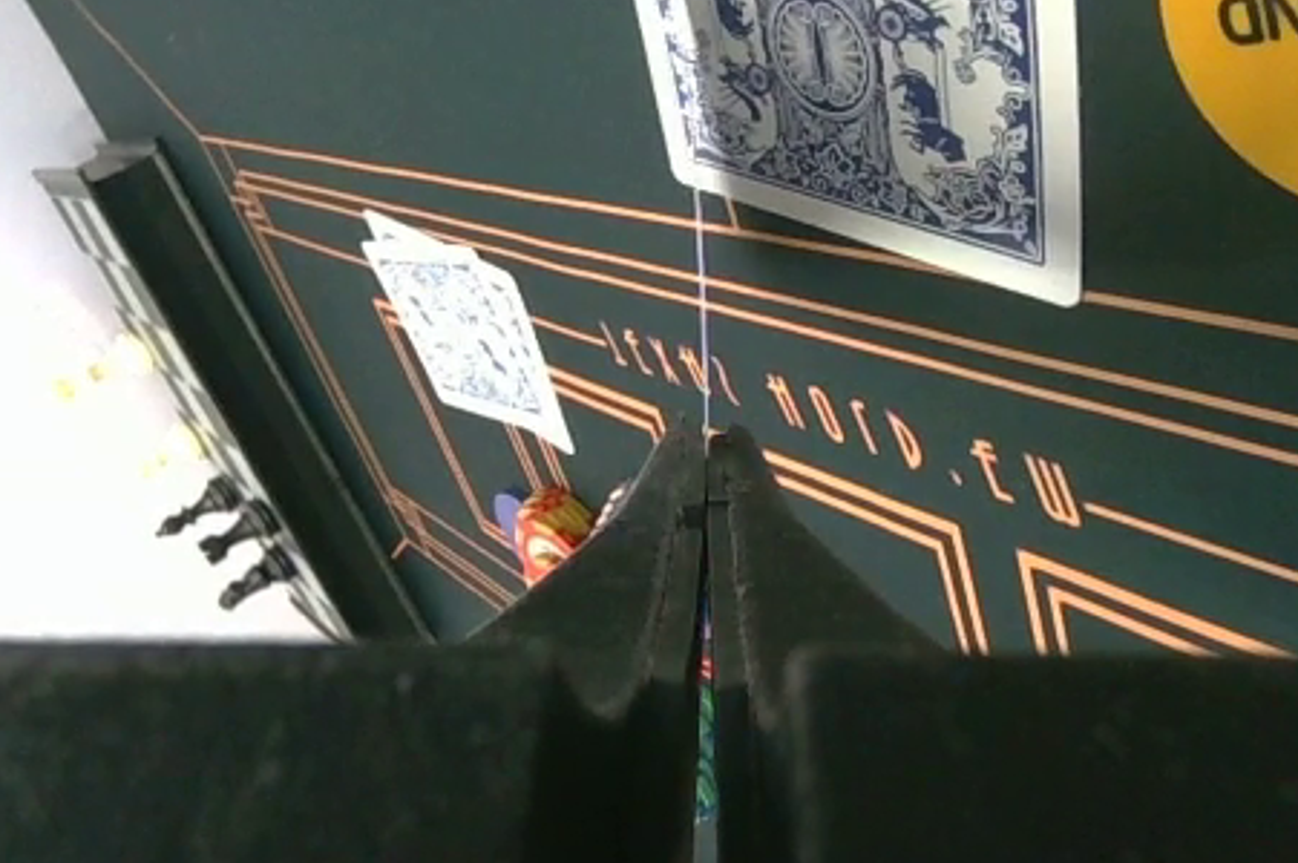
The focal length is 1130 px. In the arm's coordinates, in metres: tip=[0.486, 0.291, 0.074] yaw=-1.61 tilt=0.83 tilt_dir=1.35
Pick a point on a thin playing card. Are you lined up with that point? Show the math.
Thin playing card: pixel (856, 12)
Spot straight below the gripper: (952, 283)
Error right in the image ~ -0.022 m
Error up in the image ~ 0.037 m
Image right, in the arm's axes = (cos(yaw), sin(yaw)) = (cos(-1.61), sin(-1.61)) = (-0.039, -0.999)
Image up, in the arm's axes = (-sin(yaw), cos(yaw)) = (0.999, -0.039)
Move = error right * image right + error up * image up = -0.022 * (-0.039, -0.999) + 0.037 * (0.999, -0.039) = (0.038, 0.021) m
Target = tip + move = (0.486, 0.291) + (0.038, 0.021) = (0.524, 0.312) m
Distance to move = sqrt(0.038**2 + 0.021**2) = 0.043 m
Lined up (within 0.02 m)? 0.043 >= 0.02, so no
